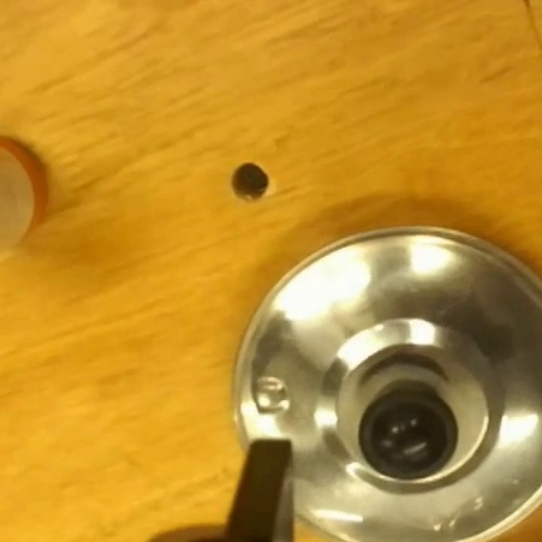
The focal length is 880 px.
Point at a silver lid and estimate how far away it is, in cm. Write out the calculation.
Location: (412, 367)
Endpoints: (315, 256), (514, 523)
Size in the image = √((514 - 315)² + (523 - 256)²) = 333 px
True size ≈ 9.3 cm
Depth = focal length · true size / size in the image = 880 · 9.3 / 333 = 24.6 cm
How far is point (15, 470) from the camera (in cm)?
25.5
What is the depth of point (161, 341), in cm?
24.1
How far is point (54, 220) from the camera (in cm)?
23.1
